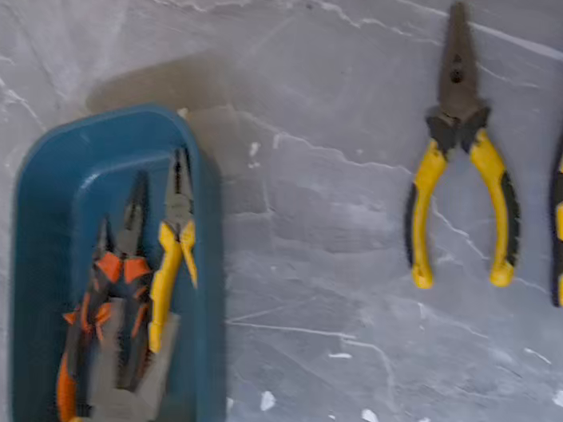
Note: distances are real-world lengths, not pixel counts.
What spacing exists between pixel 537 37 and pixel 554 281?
133 millimetres

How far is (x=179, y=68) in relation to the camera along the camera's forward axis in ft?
1.455

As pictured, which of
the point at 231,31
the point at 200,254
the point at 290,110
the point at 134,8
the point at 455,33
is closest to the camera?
the point at 200,254

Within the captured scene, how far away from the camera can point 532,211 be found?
351 millimetres

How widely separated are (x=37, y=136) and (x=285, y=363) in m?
0.304

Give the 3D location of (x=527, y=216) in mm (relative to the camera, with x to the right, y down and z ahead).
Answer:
(132, 5, 351)

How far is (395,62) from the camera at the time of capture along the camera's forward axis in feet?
1.287

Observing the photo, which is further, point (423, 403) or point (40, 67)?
point (40, 67)

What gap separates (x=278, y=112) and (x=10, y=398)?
27.9 centimetres

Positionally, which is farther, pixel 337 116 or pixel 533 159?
pixel 337 116

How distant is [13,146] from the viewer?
1.600 feet

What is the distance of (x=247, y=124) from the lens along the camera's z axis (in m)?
0.414

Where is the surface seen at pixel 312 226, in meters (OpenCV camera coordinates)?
(0.017, 0.011, 0.386)

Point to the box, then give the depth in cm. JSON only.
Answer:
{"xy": [44, 242], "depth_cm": 40.6}

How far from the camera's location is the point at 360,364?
359mm

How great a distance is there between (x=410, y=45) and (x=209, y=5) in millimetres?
158

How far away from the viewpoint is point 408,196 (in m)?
0.365

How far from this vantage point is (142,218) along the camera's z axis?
41.6cm
